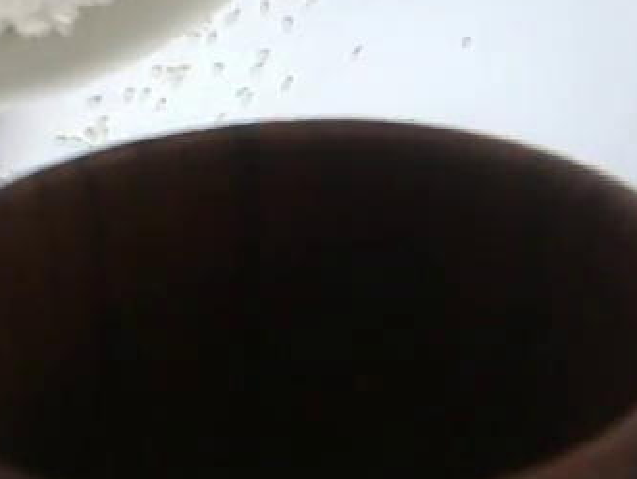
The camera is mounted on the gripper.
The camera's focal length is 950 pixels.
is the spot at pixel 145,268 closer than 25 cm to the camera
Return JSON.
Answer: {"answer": true}
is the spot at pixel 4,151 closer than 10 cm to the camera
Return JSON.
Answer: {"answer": false}
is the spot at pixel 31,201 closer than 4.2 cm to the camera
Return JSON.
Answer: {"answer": false}
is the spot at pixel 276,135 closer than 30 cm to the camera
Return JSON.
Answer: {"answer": true}
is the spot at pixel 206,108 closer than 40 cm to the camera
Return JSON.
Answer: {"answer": true}
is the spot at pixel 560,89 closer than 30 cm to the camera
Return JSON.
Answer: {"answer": false}
